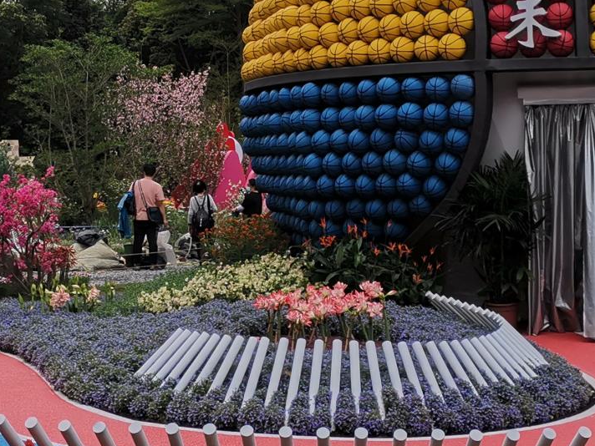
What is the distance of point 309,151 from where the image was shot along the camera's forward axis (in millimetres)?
11737

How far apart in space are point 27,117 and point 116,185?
13556mm

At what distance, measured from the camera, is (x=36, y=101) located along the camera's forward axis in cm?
2853

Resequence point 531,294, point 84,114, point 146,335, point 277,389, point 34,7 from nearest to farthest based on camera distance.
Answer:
point 277,389 < point 146,335 < point 531,294 < point 84,114 < point 34,7

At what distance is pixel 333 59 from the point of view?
1132 cm

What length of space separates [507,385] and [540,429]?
447 mm

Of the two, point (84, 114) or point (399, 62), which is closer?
point (399, 62)

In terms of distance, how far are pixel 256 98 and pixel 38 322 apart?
3527 mm

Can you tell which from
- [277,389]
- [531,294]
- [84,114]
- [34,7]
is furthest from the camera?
[34,7]

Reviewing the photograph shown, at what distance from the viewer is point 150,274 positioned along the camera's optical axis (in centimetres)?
1621

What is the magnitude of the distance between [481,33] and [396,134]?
4.09 feet

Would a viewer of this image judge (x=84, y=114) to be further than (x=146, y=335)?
Yes

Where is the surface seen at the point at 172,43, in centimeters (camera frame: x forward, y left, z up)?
(3910, 428, 615)

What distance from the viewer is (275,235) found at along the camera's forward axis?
44.8 ft

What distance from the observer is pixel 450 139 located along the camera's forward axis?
10.8 meters

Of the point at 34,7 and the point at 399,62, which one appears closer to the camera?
the point at 399,62

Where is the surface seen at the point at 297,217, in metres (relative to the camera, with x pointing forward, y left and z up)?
(12.56, 0.00, 0.07)

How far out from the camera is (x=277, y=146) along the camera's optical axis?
40.2 feet

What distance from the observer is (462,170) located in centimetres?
1097

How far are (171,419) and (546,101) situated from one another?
17.1 ft

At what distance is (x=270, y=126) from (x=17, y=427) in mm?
5419

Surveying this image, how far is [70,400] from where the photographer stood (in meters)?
8.52

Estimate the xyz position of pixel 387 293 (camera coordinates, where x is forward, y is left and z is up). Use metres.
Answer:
(10.24, -0.79, -0.61)
